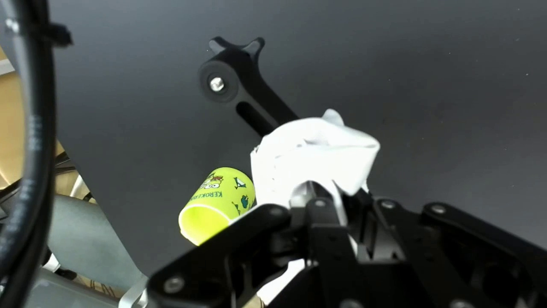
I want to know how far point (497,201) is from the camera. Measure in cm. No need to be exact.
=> around 43cm
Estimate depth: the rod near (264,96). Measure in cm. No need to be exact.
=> around 17cm
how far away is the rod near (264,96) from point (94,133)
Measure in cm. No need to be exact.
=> around 47cm
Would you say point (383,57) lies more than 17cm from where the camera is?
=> yes
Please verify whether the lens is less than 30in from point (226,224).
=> yes
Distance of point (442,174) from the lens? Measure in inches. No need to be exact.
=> around 17in
